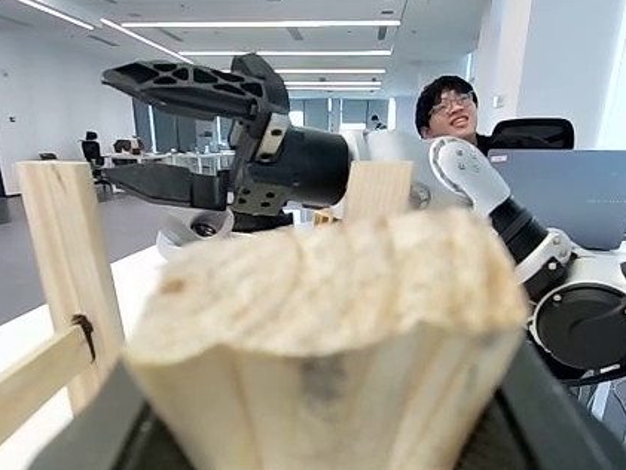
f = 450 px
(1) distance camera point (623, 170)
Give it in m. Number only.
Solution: 1.04
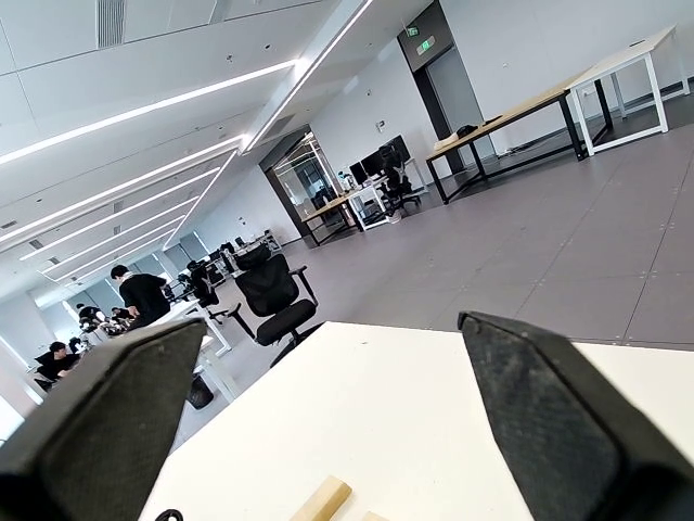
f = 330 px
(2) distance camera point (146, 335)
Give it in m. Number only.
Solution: 0.07
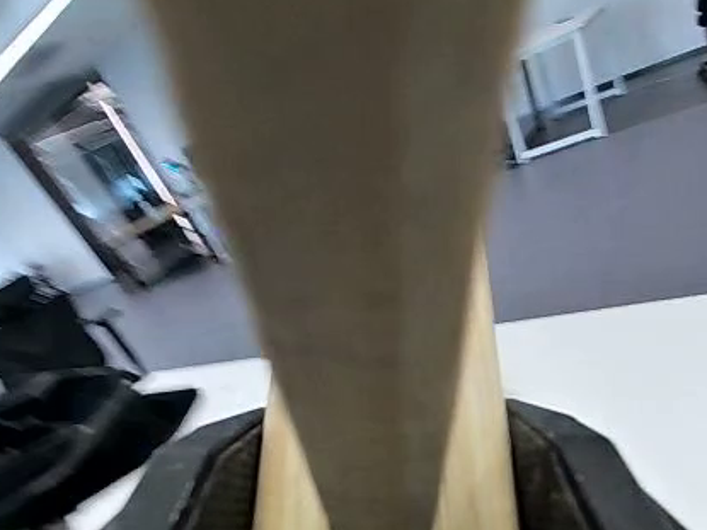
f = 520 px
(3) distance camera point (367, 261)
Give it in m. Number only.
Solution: 0.04
